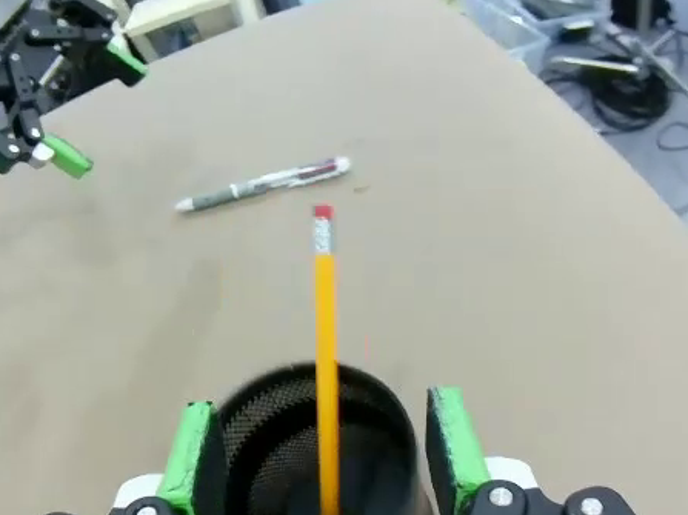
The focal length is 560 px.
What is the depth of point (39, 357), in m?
0.384
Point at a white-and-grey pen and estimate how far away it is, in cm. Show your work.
Pixel: (260, 185)
Opposite edges: (174, 208), (350, 164)
Apparent span = √((350 - 174)² + (208 - 164)²) = 181 px
Real span ≈ 14.4 cm
Distance from the camera = focal length × real span / apparent span = 560 × 14.4 / 181 = 44.6 cm
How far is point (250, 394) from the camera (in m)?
0.214
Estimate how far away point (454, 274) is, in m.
0.338
